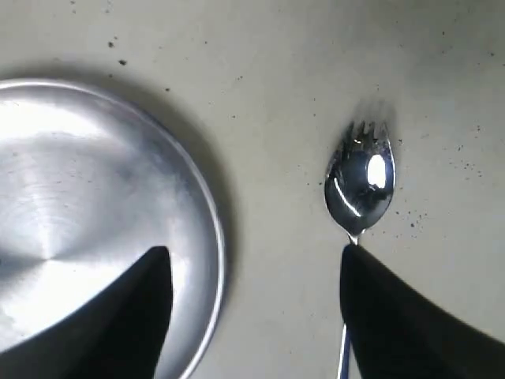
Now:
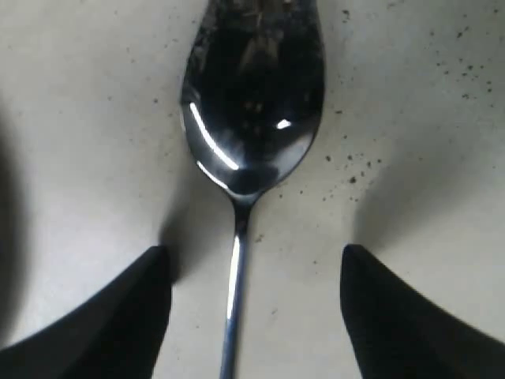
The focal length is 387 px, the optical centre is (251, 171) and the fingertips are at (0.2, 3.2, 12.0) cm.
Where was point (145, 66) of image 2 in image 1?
[305, 167]
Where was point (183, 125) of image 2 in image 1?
[323, 195]
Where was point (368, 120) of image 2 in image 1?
[417, 192]
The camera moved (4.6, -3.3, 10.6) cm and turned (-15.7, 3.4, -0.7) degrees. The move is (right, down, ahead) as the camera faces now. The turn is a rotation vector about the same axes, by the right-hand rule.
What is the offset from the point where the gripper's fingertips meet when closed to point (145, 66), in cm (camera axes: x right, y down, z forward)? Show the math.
Same point in image 1: (305, 167)
Lens distortion: small
With the camera's turn undone = (305, 167) rotated by (15.7, -3.4, 0.7) degrees = (284, 59)
Disparity in x = 284 - 145 = 139 px
Pixels from centre = 284 - 251 = 33 px
Depth = (focal length * move right - pixels from centre * move ahead) / disparity = (387 * 4.6 - 33 * 10.6) / 139 = (1780.2 - 349.8) / 139 = 1430.4 / 139 = 10.3 cm
Right of the camera = (x - centre x) * depth / focal length = (145 - 251) * 10.3 / 387 = -2.8 cm
Down from the camera = (y - centre y) * depth / focal length = (66 - 171) * 10.3 / 387 = -2.8 cm
From the fingertips = (right, down, depth) - fingertips = (-2.8, -2.8, 10.3) - (0.2, 3.2, 12.0) = (-3.0, -6.0, -1.7) cm
Is that point where the fingertips would close? no
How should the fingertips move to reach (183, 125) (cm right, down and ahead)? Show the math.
Same point in image 1: (323, 195)
Lens distortion: small
With the camera's turn undone = (323, 195) rotated by (15.7, -3.4, 0.7) degrees = (301, 89)
Disparity in x = 301 - 183 = 118 px
Pixels from centre = 301 - 251 = 50 px
Depth = (focal length * move right - pixels from centre * move ahead) / disparity = (387 * 4.6 - 50 * 10.6) / 118 = (1780.2 - 530) / 118 = 1250.2 / 118 = 10.6 cm
Right of the camera = (x - centre x) * depth / focal length = (183 - 251) * 10.6 / 387 = -1.9 cm
Down from the camera = (y - centre y) * depth / focal length = (125 - 171) * 10.6 / 387 = -1.3 cm
From the fingertips = (right, down, depth) - fingertips = (-1.9, -1.3, 10.6) - (0.2, 3.2, 12.0) = (-2.1, -4.5, -1.4) cm
Is that point where the fingertips would close? no
